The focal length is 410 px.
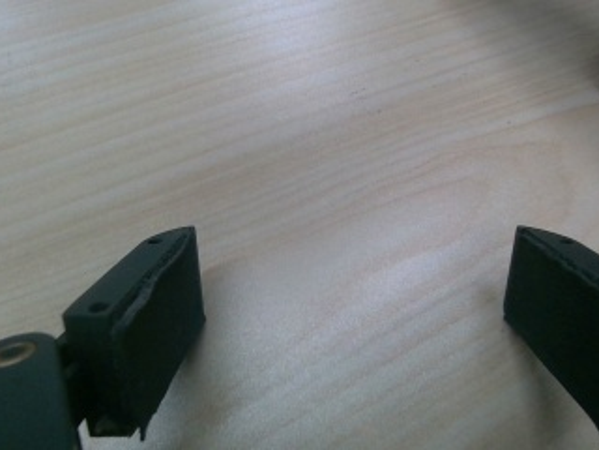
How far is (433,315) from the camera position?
0.332ft

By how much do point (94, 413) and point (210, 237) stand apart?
0.189 ft

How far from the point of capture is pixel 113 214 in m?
0.119

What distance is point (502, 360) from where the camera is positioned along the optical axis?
3.75 inches

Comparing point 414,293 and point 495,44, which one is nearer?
point 414,293

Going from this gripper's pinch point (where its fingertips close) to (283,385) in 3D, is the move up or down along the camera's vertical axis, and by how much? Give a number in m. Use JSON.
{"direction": "down", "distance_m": 0.030}

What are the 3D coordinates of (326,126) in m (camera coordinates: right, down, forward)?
(0.009, -0.032, 0.133)

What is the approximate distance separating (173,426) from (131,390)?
34mm

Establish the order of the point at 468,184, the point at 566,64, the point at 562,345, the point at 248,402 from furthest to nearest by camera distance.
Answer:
the point at 566,64 > the point at 468,184 > the point at 248,402 > the point at 562,345

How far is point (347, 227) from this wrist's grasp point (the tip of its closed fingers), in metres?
0.007

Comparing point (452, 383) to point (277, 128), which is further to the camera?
point (277, 128)

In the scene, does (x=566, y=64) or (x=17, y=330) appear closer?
(x=17, y=330)

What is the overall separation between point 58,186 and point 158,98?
0.142 ft

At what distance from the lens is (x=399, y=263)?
0.356ft

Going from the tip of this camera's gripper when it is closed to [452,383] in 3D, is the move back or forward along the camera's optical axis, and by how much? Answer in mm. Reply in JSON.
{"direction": "back", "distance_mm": 20}

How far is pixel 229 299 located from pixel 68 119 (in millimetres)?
87

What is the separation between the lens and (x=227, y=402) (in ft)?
0.305

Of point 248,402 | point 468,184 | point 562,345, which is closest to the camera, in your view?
point 562,345

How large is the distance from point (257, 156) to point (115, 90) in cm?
5.9

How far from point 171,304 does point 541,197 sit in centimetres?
10.6

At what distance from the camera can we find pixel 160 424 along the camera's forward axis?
0.299 ft

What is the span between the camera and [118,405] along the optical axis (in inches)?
2.46

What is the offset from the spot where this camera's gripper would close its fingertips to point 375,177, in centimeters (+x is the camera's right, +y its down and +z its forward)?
(0.9, -2.2, 1.0)

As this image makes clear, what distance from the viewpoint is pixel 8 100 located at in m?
0.143

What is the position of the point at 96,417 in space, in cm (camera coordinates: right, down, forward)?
(-3.2, 3.0, 6.4)

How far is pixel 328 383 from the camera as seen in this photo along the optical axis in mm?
94

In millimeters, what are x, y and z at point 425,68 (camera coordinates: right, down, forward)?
(46, -57, 145)
